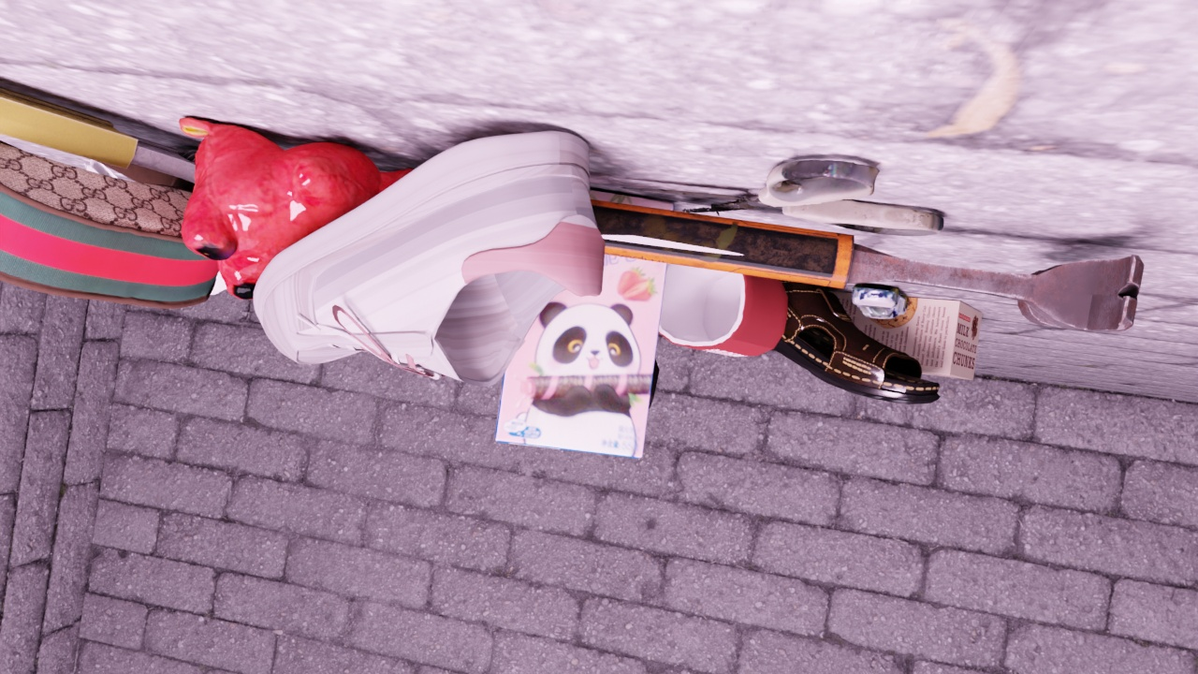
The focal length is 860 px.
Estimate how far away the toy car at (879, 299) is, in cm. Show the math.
Edges: (851, 299), (907, 303)
Real size across the view ≈ 5.1 cm
Size in the image = √((907 - 851)² + (303 - 299)²) = 56 px
Distance = focal length · real size / size in the image = 860 · 5.1 / 56 = 78.3 cm
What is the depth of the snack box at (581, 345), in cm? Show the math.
Edges: (606, 255), (584, 452)
Real size across the view ≈ 11.7 cm
Size in the image = √((606 - 584)² + (452 - 255)²) = 198 px
Distance = focal length · real size / size in the image = 860 · 11.7 / 198 = 50.8 cm
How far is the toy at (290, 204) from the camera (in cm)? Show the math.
Edges: (194, 171), (409, 171)
Real size across the view ≈ 11.8 cm
Size in the image = 409 - 194 = 215 px
Distance = focal length · real size / size in the image = 860 · 11.8 / 215 = 47.2 cm
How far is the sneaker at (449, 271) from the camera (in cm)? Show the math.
Edges: (272, 344), (588, 147)
Real size across the view ≈ 18.8 cm
Size in the image = √((588 - 272)² + (344 - 147)²) = 372 px
Distance = focal length · real size / size in the image = 860 · 18.8 / 372 = 43.5 cm
